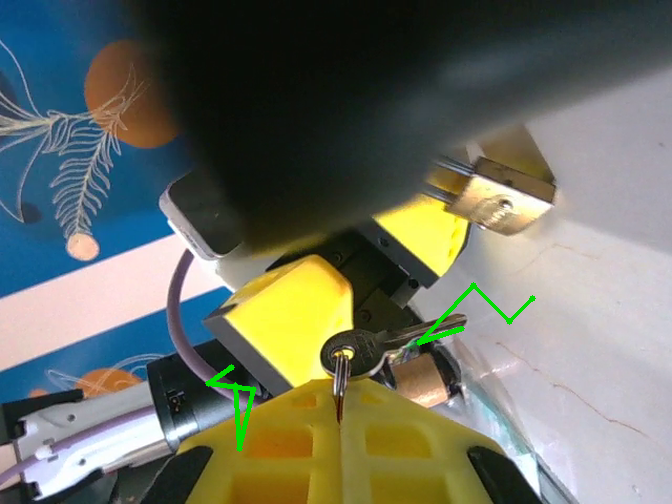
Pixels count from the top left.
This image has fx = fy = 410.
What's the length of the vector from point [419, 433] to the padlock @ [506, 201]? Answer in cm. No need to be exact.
That's roughly 8 centimetres.
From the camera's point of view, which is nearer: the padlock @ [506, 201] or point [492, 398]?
Looks like the padlock @ [506, 201].
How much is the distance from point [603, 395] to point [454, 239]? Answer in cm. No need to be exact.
My estimate is 8 centimetres.
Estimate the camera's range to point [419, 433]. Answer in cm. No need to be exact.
It's roughly 7 centimetres from the lens.
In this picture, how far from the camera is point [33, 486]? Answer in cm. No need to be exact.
31 centimetres from the camera.
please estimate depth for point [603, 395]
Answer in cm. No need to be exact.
I'd estimate 14 centimetres.
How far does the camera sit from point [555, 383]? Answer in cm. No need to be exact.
Maybe 18 centimetres.
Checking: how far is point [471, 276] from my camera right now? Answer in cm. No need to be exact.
Roughly 22 centimetres.
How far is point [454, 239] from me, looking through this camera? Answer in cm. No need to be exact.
About 18 centimetres.
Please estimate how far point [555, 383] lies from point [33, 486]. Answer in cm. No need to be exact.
approx 37 centimetres
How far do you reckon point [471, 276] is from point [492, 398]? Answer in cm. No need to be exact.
Close to 10 centimetres.
